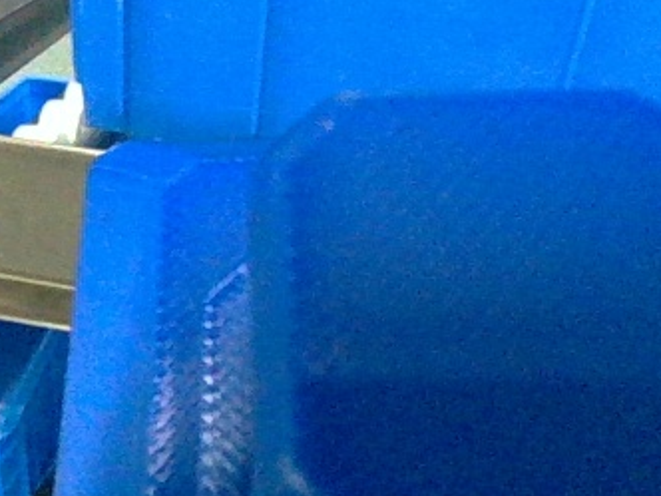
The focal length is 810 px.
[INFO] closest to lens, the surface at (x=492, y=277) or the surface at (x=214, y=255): The surface at (x=492, y=277).
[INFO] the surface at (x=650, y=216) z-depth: 7.3cm.
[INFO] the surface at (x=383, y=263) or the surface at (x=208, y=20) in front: The surface at (x=383, y=263).
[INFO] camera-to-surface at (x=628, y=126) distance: 8.0cm.
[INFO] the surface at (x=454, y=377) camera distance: 6.3cm.
